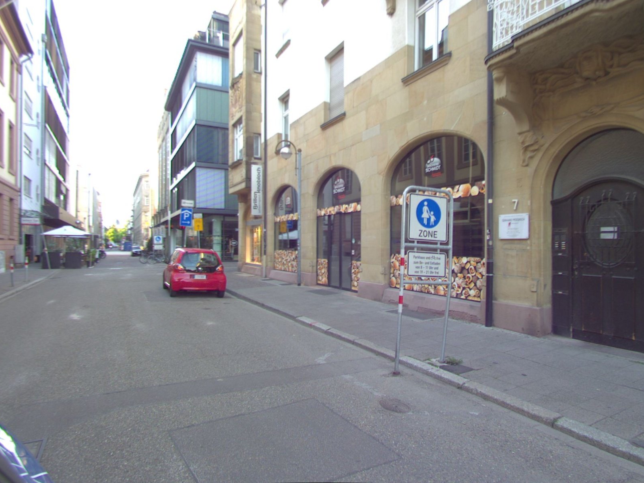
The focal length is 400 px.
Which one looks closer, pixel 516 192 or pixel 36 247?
pixel 516 192

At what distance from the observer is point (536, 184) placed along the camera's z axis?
6.31m

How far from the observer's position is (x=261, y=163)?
1779 centimetres

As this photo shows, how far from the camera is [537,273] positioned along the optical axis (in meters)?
6.27

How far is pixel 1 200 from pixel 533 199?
26.3 m

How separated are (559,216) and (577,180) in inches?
43.1

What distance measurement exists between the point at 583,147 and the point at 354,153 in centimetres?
578

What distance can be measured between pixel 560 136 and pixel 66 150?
182 ft

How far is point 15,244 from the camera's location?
82.4 ft

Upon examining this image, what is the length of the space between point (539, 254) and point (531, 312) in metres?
0.90

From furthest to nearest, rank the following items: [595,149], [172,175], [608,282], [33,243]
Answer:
[172,175]
[33,243]
[595,149]
[608,282]

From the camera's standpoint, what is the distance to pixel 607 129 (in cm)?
560

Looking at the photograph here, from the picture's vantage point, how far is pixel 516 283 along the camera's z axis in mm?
6554

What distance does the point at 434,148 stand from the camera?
9756mm

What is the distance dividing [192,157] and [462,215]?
103ft

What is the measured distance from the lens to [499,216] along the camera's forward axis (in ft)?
22.4

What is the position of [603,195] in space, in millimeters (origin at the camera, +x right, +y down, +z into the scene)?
(3984, -626, 5651)

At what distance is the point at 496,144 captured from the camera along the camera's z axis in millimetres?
6906

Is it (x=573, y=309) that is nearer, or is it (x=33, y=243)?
(x=573, y=309)

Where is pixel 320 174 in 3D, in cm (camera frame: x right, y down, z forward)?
(-6, -210, 1285)

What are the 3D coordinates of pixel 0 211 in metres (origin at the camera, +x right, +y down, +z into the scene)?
(-17.61, -1.62, 22.10)

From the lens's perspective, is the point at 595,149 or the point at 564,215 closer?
the point at 564,215

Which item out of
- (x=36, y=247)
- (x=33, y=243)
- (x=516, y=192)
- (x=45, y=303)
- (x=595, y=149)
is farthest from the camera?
(x=36, y=247)
